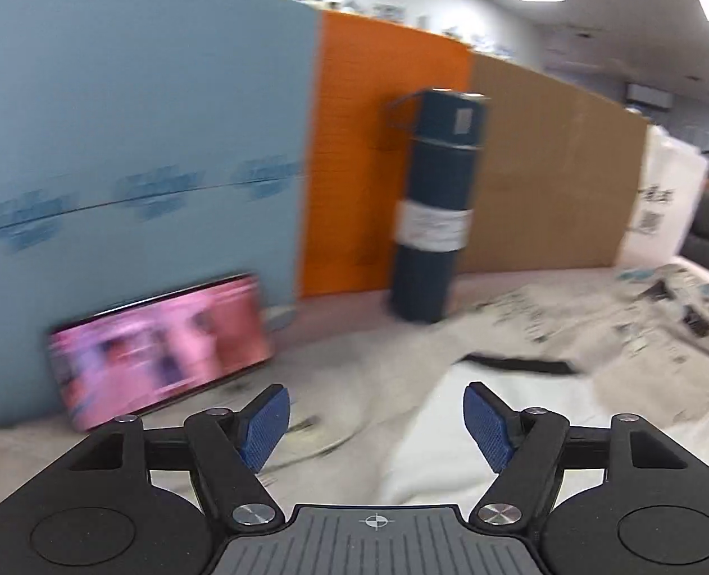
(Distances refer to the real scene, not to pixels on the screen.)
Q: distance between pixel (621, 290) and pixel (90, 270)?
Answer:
Roughly 0.607 metres in a straight line.
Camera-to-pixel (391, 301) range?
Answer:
Somewhere near 0.412 metres.
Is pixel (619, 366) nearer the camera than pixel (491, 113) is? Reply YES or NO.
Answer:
YES
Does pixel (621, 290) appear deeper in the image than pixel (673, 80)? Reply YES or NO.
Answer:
NO
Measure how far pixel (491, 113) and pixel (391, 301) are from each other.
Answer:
The distance is about 0.249 metres.
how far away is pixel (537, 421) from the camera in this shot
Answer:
Looks like 0.091 metres.
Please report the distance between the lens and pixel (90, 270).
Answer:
Somewhere near 0.223 metres.
